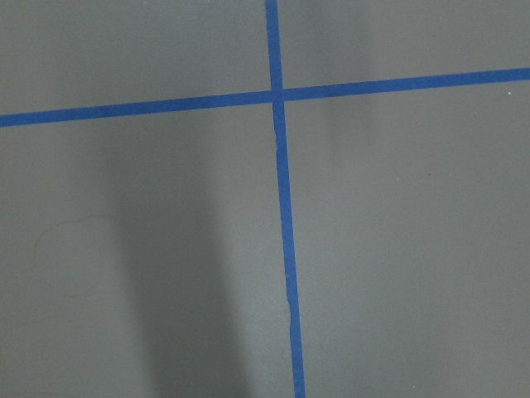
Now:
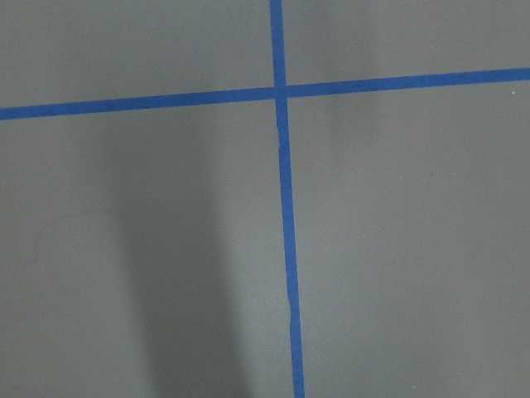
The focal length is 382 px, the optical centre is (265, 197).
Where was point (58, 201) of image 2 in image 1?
[57, 207]
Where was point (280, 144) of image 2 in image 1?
[277, 148]
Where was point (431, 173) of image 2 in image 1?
[428, 174]
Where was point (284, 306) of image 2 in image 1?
[284, 308]
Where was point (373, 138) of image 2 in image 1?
[370, 141]
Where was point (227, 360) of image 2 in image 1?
[228, 362]
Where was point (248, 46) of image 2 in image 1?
[244, 50]
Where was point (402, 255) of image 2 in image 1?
[400, 256]
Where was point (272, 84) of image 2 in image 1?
[269, 88]
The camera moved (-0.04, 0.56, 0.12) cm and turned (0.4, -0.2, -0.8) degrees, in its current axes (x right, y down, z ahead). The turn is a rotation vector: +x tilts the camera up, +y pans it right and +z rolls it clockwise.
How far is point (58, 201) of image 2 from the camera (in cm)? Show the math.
In image 1: (57, 207)
Lens distortion: small
Corrected for the turn = (57, 207) rotated by (-0.4, 0.2, 0.8) degrees = (59, 207)
Disparity in y = 207 - 201 = 6 px, too small to triangulate
Depth by eye: about 34.3 cm
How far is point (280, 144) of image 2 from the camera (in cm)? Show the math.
In image 1: (277, 148)
Lens distortion: small
Corrected for the turn = (277, 148) rotated by (-0.4, 0.2, 0.8) degrees = (279, 151)
Disparity in y = 151 - 144 = 7 px, too small to triangulate
Depth by eye: about 33.4 cm
